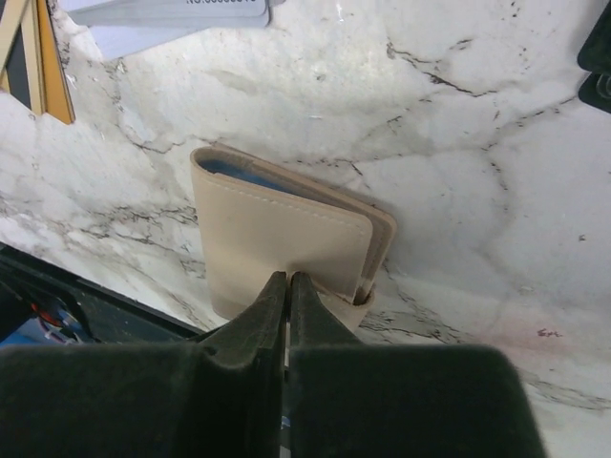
The camera is separated from the surface at (x=321, y=181) by 5.3 inches.
Looking through the camera, the surface at (x=57, y=149) is about 8.0 inches away.
By my estimate, the surface at (x=77, y=305) is 14.4 inches from the camera.
From the surface at (x=389, y=434) to the surface at (x=321, y=181) it is 4.4 inches.
From the camera's viewpoint, the closer of the surface at (x=296, y=150) and the surface at (x=309, y=46) is the surface at (x=309, y=46).
